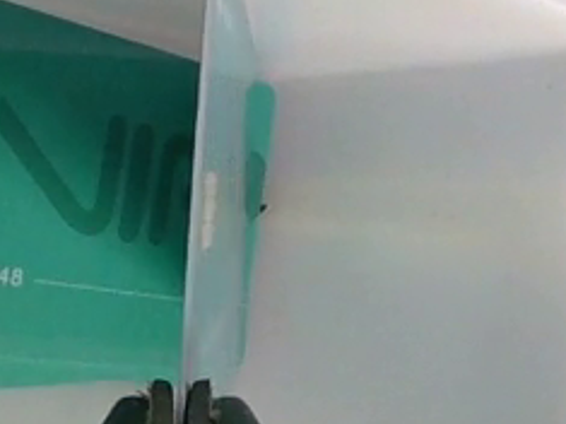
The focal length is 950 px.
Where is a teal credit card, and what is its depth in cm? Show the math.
Location: (46, 220)
Opposite edges: (32, 383), (72, 24)
Span in pixels = √((72 - 32)² + (383 - 24)²) = 361 px
Physical span ≈ 5.8 cm
Distance = focal length · physical span / span in pixels = 950 · 5.8 / 361 = 15.3 cm
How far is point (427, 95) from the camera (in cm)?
15.7
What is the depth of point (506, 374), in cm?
14.1
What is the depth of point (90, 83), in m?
0.157
